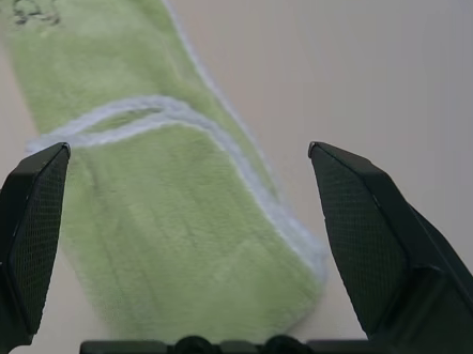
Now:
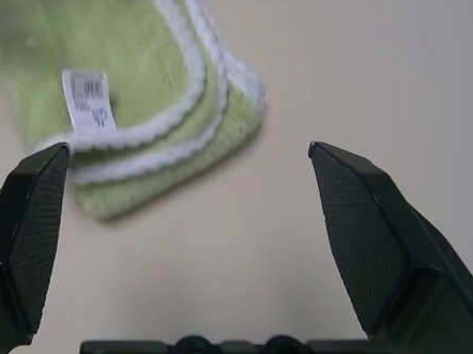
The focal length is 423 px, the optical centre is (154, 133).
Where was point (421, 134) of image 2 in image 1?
hidden
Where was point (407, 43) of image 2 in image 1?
[377, 112]
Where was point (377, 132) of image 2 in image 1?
hidden
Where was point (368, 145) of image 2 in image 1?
hidden
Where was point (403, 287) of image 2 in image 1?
on the gripper
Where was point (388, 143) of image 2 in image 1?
hidden
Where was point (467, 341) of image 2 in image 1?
on the gripper
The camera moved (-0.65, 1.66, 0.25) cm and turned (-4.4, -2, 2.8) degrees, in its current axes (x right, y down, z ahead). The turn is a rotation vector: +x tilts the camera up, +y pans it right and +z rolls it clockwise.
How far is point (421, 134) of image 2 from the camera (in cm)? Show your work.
Match in image 1: hidden, so can't triangulate
Estimated depth ≈ 26.9 cm
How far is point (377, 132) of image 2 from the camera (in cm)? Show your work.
Match in image 1: hidden, so can't triangulate
Estimated depth ≈ 26.9 cm
